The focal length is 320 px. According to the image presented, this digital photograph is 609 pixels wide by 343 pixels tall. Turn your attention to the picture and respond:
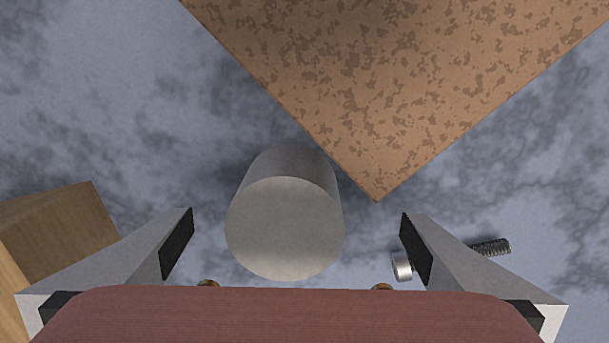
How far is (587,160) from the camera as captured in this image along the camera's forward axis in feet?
0.485

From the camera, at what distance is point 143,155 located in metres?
0.151

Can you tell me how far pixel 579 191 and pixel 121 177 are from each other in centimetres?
22.2

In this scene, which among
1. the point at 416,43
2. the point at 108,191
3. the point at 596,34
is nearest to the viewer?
the point at 416,43

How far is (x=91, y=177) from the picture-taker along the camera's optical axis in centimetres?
15.6

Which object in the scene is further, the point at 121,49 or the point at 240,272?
the point at 240,272

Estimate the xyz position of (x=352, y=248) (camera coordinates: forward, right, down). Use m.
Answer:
(0.167, 0.025, 0.040)

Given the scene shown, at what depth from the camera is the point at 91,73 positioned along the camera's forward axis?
138mm

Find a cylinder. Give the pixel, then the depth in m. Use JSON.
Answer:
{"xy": [286, 214], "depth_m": 0.115}

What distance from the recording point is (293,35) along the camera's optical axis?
77mm

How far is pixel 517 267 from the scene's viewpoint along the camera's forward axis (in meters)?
0.170

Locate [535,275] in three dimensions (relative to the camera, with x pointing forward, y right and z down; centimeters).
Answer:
(17.1, 12.4, 5.6)

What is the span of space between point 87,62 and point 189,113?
0.047 metres

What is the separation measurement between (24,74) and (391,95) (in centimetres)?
15.7

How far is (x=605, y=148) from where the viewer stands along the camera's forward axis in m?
0.146

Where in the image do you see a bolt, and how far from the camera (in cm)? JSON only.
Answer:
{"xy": [406, 266], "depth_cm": 15.4}

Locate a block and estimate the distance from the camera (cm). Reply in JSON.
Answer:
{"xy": [47, 243], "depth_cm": 12.7}

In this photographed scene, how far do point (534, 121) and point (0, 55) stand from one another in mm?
234

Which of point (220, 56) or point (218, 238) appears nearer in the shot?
point (220, 56)

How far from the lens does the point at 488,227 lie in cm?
16.1
